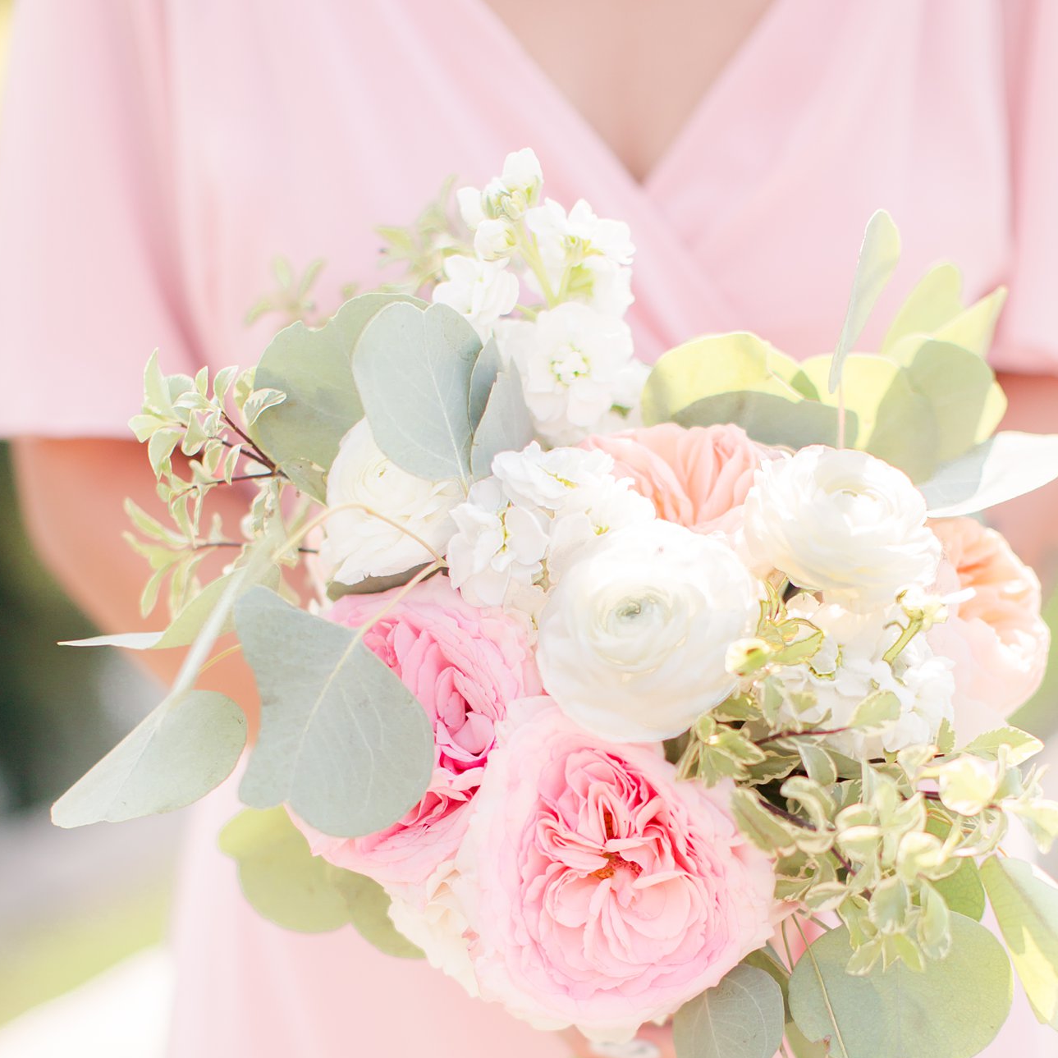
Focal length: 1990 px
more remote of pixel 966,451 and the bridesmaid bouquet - Pixel 966,451
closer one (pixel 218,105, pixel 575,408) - Pixel 575,408
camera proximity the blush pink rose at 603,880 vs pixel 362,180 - The blush pink rose at 603,880
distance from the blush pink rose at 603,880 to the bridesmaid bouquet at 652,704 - 0.061 m
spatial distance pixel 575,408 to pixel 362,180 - 0.295 m
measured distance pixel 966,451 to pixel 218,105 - 0.392 m
